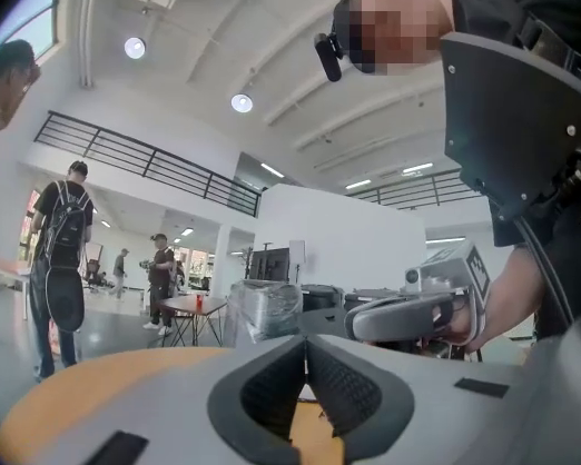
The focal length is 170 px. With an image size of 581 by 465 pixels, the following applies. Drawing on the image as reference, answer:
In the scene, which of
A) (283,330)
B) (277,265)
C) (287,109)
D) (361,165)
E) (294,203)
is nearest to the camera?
(283,330)

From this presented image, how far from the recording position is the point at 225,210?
17.745 ft

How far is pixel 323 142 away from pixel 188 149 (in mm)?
5615

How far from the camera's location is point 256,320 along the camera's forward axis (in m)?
1.532

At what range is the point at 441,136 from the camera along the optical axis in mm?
5065

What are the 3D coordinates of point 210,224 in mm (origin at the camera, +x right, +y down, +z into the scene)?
(-2671, -305, 5434)

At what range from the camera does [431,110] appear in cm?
432.7

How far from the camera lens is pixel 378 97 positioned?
4807 mm

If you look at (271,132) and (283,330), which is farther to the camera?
(271,132)

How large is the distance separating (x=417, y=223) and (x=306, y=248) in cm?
247.8

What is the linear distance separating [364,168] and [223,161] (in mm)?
6902

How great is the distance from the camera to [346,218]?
11.325ft

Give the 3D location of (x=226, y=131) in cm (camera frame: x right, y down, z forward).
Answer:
(-244.3, -380.9, 576.1)

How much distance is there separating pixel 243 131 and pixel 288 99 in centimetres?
215.8

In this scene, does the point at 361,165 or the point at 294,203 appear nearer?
the point at 294,203

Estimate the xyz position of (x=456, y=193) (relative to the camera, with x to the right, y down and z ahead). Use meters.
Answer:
(4.614, -1.234, 3.399)

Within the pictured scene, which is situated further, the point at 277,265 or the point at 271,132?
the point at 271,132

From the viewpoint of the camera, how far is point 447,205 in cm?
336.5

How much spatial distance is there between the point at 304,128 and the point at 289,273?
6.435 meters

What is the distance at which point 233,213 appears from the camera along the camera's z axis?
5587 millimetres

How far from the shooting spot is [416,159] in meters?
6.689

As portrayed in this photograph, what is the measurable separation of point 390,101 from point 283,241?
6241 mm

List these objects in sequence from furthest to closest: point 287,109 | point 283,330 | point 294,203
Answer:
1. point 287,109
2. point 294,203
3. point 283,330
